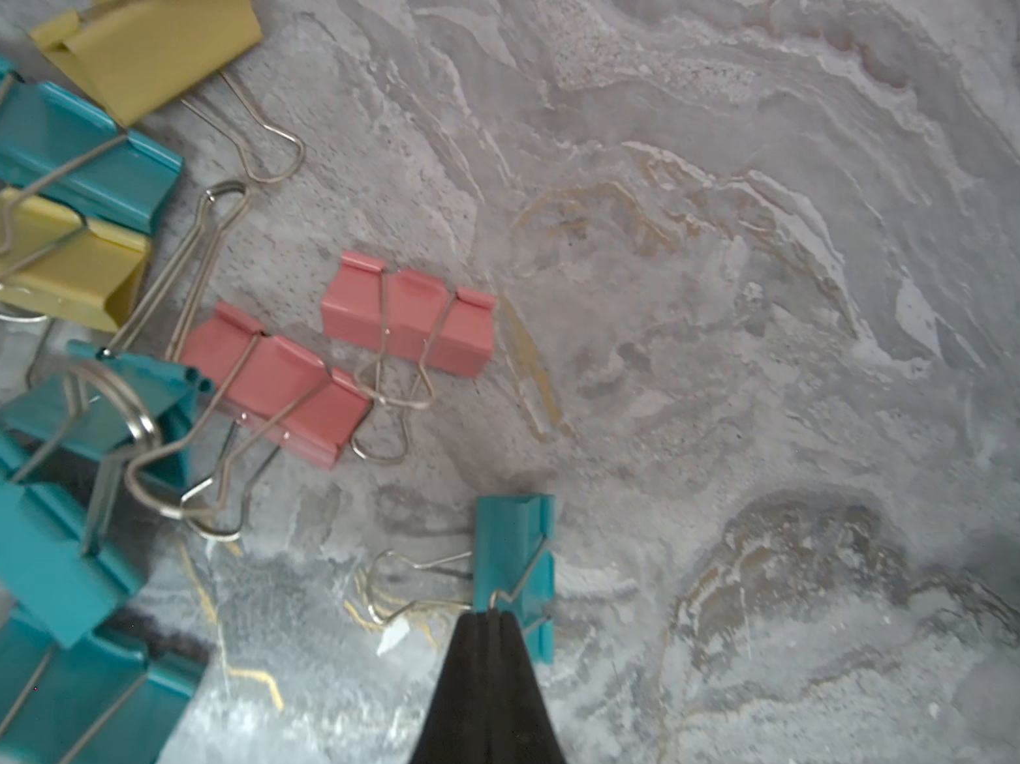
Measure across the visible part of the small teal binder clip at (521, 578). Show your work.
Actual size: about 2.8 cm
Edges: (472, 578), (553, 579)
Size in pixels = sqrt((553 - 472)^2 + (579 - 578)^2) = 81 px
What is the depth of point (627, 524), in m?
0.164
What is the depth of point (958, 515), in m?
0.201
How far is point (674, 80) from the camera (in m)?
0.175
